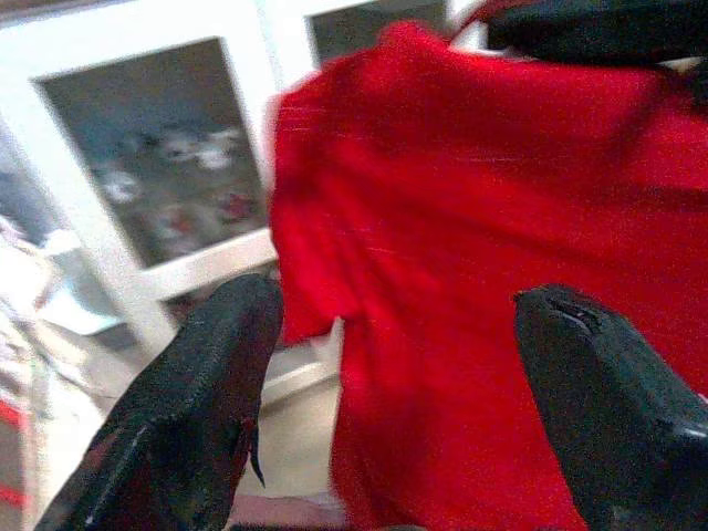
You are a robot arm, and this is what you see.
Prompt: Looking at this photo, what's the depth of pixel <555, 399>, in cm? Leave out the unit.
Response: 8.3

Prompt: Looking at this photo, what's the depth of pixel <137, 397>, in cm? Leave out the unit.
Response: 6.2

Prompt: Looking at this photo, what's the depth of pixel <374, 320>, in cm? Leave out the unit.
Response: 33.1

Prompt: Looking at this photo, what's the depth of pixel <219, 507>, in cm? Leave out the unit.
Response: 7.0

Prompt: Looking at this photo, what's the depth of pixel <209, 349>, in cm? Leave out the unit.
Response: 6.9

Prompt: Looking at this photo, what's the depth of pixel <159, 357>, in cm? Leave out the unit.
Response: 6.9

